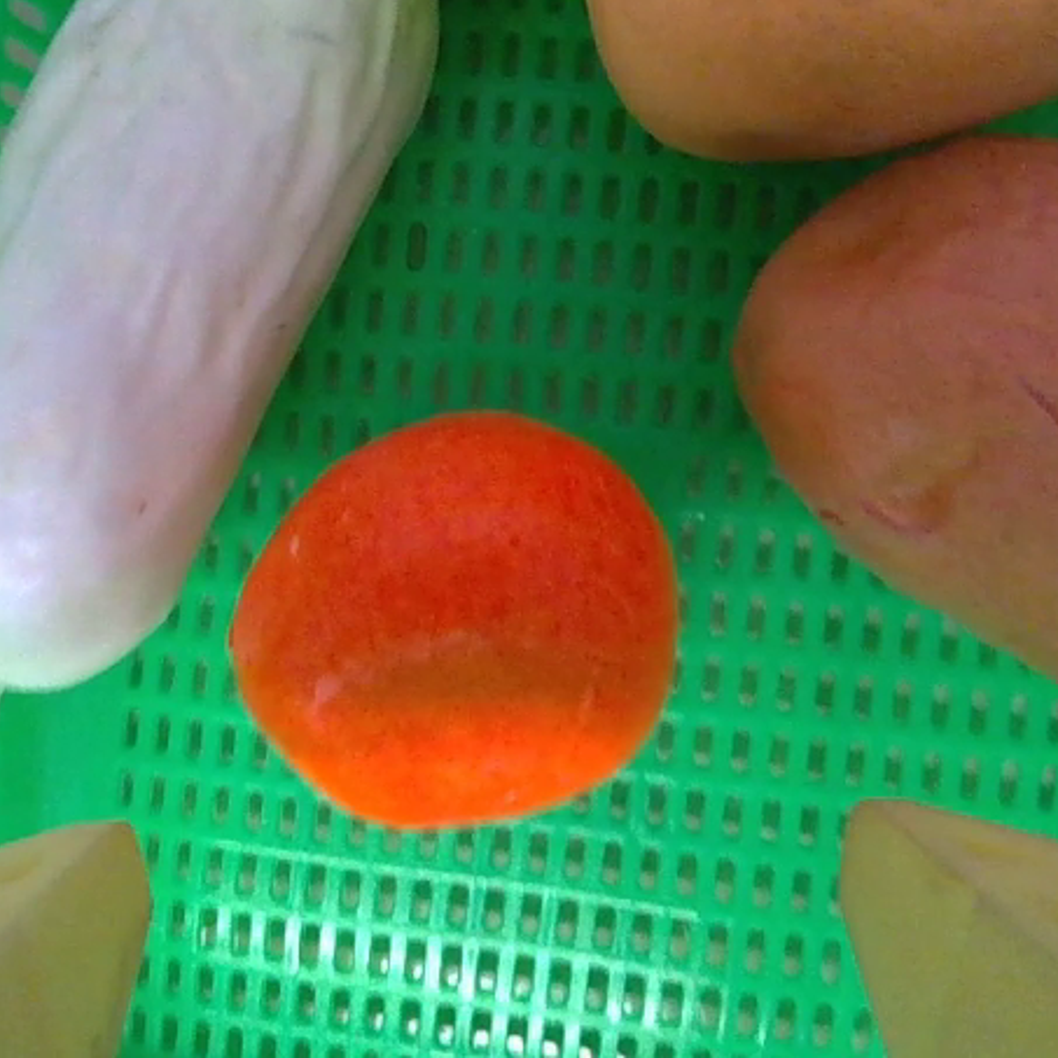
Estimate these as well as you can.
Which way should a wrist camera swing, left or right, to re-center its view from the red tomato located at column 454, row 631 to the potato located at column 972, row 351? Right.
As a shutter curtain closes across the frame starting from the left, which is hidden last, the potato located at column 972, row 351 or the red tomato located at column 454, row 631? The potato.
